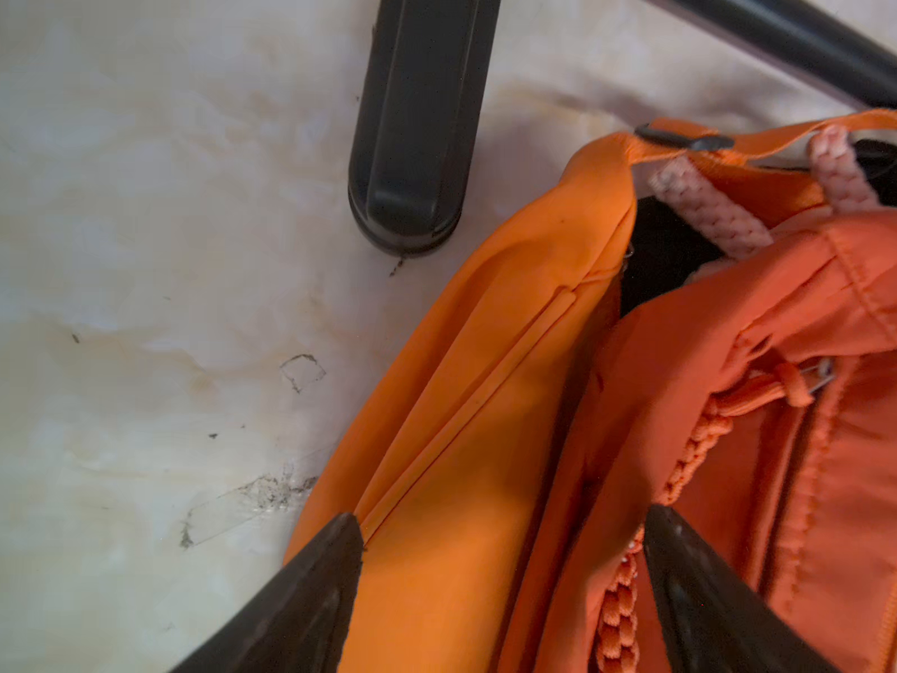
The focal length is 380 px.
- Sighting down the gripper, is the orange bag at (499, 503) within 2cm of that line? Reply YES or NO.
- YES
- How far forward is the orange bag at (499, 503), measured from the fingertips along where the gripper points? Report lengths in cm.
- 1.5cm
